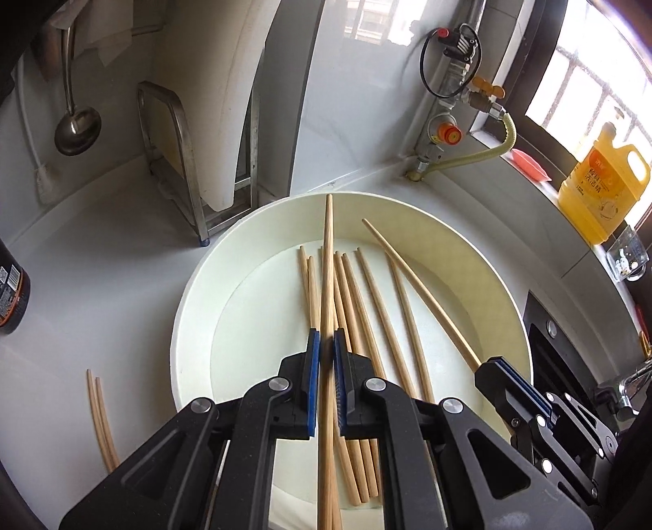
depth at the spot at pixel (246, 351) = 184 mm
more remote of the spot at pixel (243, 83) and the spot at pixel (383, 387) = the spot at pixel (243, 83)
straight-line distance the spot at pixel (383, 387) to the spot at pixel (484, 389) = 79 mm
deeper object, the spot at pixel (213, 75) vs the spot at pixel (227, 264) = the spot at pixel (227, 264)
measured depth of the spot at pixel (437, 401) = 187 mm
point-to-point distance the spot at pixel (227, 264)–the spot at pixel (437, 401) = 215 mm
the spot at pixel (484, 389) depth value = 106 mm
